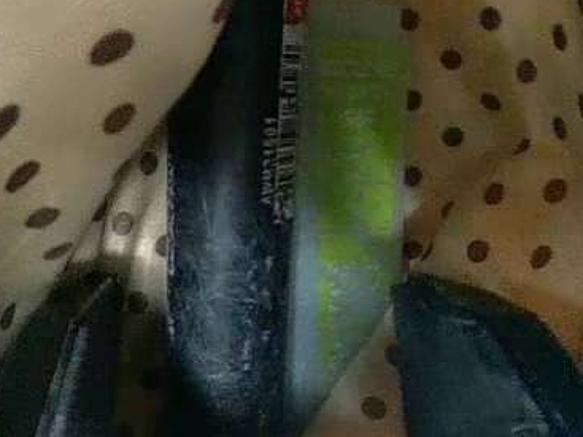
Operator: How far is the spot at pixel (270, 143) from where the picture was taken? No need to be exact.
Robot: 0.09 m.
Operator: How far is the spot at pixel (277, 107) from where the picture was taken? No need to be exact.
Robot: 0.09 m.
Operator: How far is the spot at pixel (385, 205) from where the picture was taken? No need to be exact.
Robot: 0.11 m.
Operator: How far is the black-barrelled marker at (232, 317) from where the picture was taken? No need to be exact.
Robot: 0.09 m.
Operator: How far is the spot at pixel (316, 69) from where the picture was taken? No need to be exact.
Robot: 0.10 m.
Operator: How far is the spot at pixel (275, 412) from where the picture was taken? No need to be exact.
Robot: 0.10 m.
